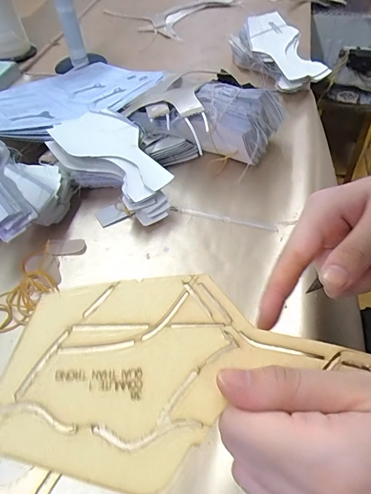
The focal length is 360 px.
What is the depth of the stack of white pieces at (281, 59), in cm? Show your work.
Endpoints: (247, 18), (318, 82)
True size ≈ 15.5 cm
Apparent size = √((318 - 247)² + (82 - 18)²) = 96 px
Distance from the camera = focal length × true size / apparent size = 360 × 15.5 / 96 = 58.1 cm
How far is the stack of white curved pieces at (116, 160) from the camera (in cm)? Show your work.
Endpoints: (48, 129), (169, 209)
True size ≈ 17.7 cm
Apparent size = √((169 - 48)² + (209 - 129)²) = 145 px
Distance from the camera = focal length × true size / apparent size = 360 × 17.7 / 145 = 43.9 cm
